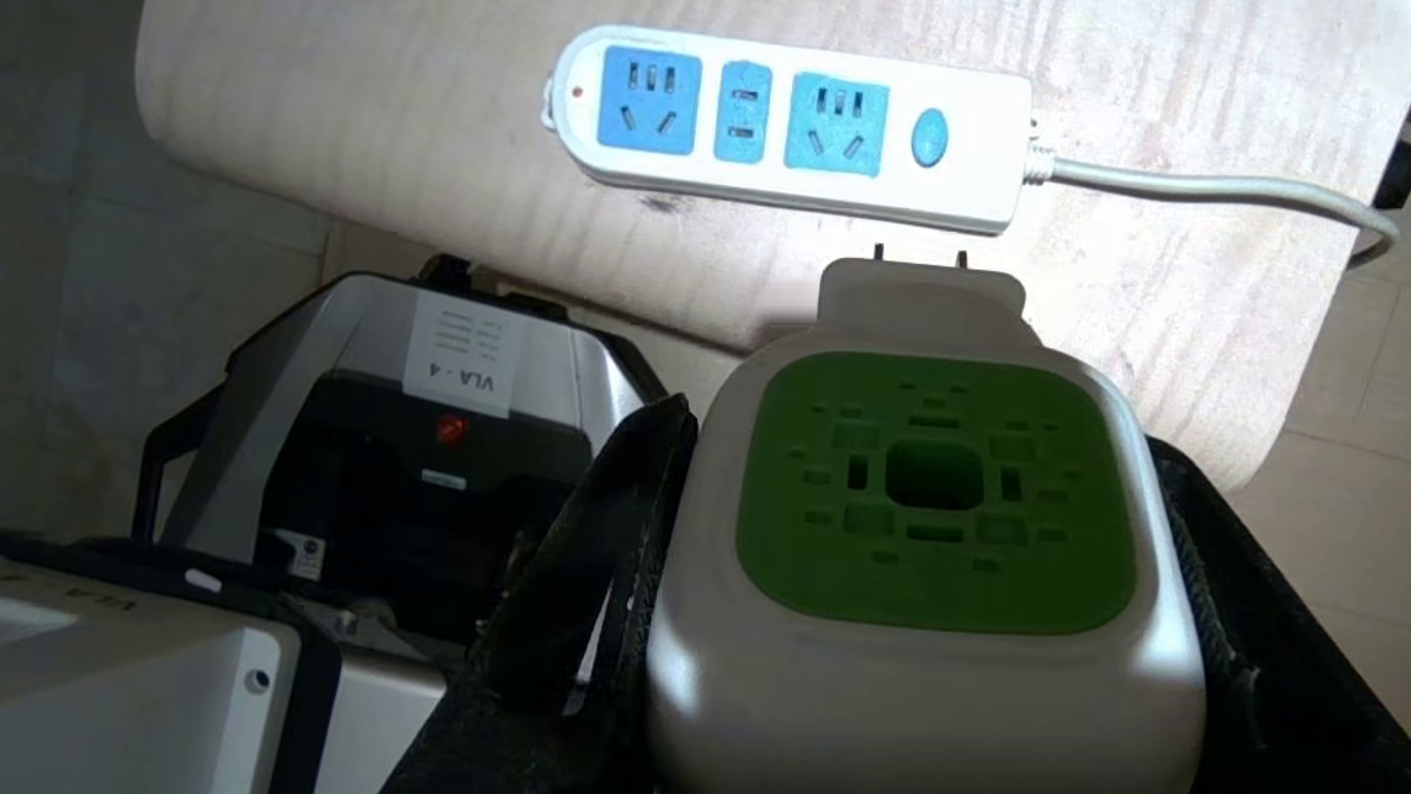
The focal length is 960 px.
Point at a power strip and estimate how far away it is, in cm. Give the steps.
Position in the image: (795, 127)
Opposite edges: (547, 95), (1025, 157)
Apparent size = √((1025 - 547)² + (157 - 95)²) = 482 px
Real size ≈ 17.8 cm
Distance from the camera = focal length × real size / apparent size = 960 × 17.8 / 482 = 35.5 cm
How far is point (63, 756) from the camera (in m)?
0.355
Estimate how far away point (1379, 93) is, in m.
0.368
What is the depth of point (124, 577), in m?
0.464
